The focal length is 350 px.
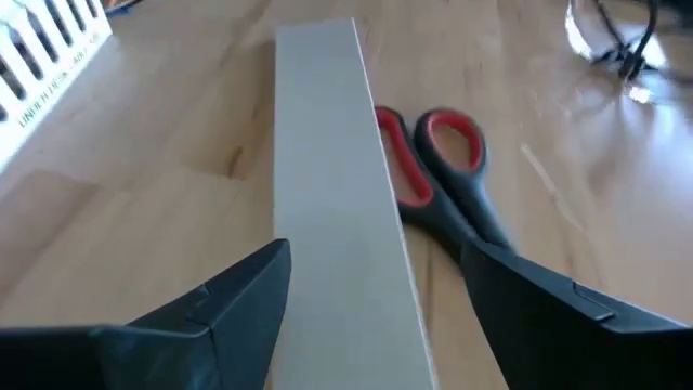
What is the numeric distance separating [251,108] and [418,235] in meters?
0.114

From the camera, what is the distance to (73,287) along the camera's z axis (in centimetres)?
12.9

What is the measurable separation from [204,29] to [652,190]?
0.293 metres

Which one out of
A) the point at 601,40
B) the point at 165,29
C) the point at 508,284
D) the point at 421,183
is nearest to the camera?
the point at 508,284

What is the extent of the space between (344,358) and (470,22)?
27.5 cm

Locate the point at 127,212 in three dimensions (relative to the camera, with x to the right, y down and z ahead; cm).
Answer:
(-9.3, 0.7, 14.9)

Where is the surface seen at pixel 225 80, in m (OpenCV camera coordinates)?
(-0.071, -0.068, 0.206)

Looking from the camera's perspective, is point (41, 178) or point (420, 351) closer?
point (420, 351)

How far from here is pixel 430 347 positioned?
13.4cm

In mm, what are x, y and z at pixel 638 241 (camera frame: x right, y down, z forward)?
(149, 23, 176)

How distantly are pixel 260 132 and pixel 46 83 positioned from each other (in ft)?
0.355

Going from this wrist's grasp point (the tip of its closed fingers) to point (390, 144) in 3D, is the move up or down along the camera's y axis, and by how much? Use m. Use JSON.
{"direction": "up", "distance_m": 0.046}

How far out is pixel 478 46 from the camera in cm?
26.2

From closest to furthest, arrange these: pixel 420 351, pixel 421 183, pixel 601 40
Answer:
1. pixel 420 351
2. pixel 421 183
3. pixel 601 40

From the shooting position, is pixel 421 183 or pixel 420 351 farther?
pixel 421 183

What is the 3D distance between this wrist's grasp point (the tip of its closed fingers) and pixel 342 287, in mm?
29

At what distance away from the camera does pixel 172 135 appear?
0.580 feet

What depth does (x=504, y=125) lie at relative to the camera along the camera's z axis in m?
0.214

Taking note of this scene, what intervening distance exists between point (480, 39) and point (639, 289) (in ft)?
0.652

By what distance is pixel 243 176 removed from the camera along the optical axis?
0.551 ft

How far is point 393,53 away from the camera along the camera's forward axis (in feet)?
0.796

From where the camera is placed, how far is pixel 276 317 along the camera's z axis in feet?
0.295

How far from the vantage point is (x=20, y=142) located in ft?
0.529

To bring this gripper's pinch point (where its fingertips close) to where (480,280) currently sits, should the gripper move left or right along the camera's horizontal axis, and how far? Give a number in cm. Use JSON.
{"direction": "right", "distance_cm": 2.6}

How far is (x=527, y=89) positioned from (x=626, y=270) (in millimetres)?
131

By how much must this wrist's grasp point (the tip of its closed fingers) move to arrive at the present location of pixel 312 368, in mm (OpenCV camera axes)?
(-21, 38, 6)

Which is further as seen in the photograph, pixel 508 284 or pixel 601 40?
pixel 601 40
